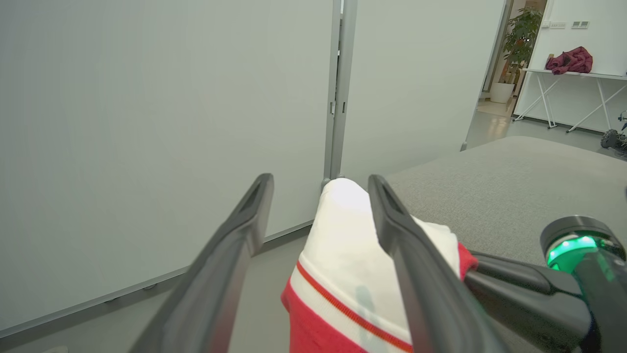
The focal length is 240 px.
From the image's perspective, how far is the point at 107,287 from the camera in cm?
55.4

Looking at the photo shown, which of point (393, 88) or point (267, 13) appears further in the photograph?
point (393, 88)

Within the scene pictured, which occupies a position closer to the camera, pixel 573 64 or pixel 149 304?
pixel 149 304

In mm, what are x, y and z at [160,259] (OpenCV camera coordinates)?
(-400, 238, 608)

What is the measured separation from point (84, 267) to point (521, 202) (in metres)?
0.978

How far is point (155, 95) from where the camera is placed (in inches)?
18.97

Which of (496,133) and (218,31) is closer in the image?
(218,31)

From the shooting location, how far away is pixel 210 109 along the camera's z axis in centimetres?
55.4

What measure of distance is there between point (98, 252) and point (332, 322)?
2.115ft

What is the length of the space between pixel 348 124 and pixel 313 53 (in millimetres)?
263

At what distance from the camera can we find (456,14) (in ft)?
3.055

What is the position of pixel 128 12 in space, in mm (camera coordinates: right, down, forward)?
(-336, -279, 410)

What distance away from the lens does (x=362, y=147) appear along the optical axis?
906 millimetres

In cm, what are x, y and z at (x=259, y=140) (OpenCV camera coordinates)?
(-15.0, -7.5, 65.5)

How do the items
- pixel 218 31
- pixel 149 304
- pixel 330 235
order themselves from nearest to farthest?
pixel 330 235 < pixel 218 31 < pixel 149 304

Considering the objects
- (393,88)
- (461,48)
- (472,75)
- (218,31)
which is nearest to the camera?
(218,31)

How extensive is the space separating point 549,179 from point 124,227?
3.514 feet

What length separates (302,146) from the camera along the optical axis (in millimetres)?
745

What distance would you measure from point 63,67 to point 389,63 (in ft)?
2.771

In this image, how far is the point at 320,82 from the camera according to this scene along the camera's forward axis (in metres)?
0.699

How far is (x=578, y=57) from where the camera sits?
2685 millimetres

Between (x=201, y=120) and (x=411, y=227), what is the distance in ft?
1.872

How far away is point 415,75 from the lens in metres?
0.923
